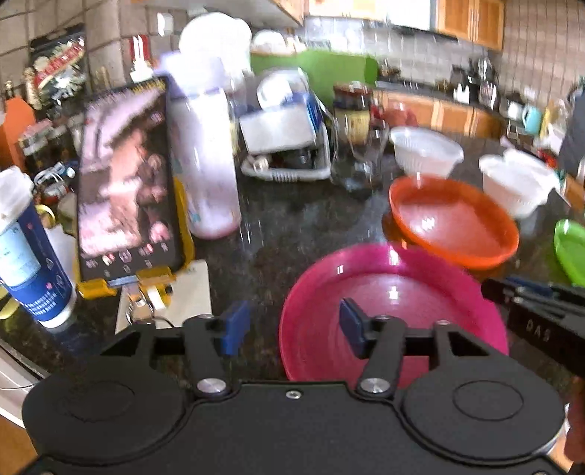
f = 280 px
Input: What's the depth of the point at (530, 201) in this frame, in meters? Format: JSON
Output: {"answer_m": 0.286}
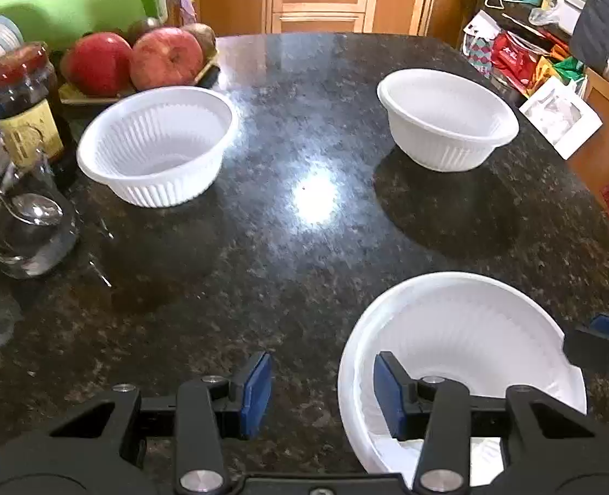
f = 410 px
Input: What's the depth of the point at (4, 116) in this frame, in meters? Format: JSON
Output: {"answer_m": 0.254}
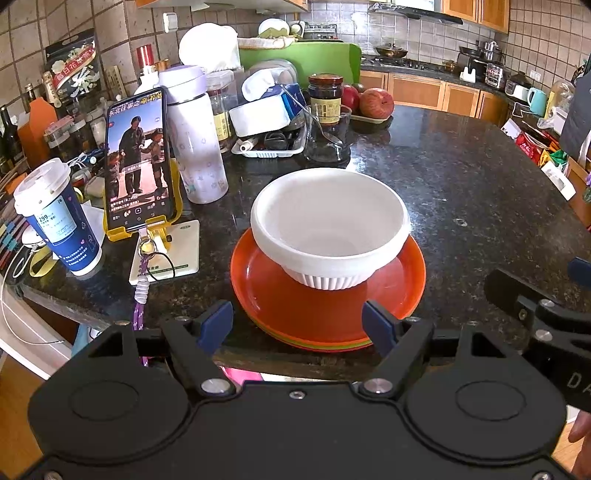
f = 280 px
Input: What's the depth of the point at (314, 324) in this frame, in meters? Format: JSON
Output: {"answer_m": 0.236}
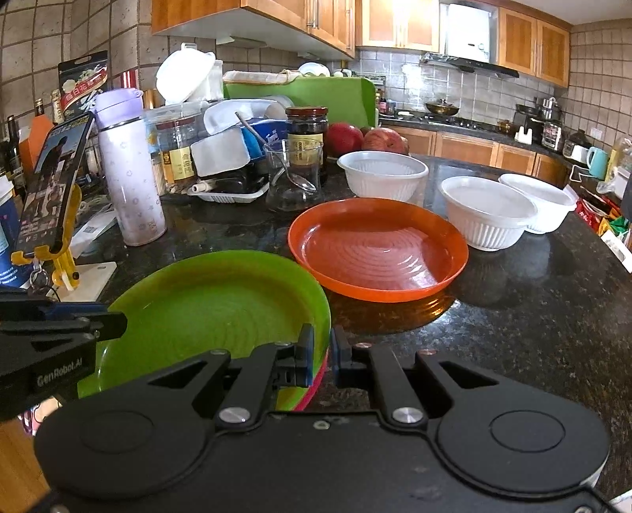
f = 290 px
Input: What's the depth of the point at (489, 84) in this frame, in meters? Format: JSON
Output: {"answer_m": 2.312}
